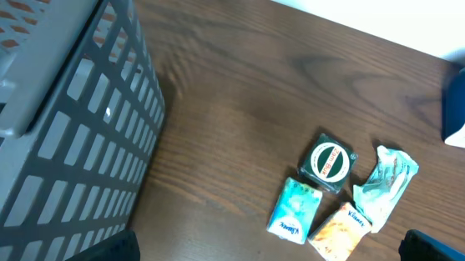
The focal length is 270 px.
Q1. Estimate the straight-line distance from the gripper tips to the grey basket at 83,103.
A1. 14.3 cm

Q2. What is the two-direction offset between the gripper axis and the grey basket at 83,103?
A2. left by 11.1 cm / up by 2.6 cm

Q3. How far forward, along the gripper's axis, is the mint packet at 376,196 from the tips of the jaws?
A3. 22.8 cm

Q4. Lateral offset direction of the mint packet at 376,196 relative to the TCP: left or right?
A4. right

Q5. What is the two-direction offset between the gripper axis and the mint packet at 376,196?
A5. right by 14.5 cm / down by 14.3 cm

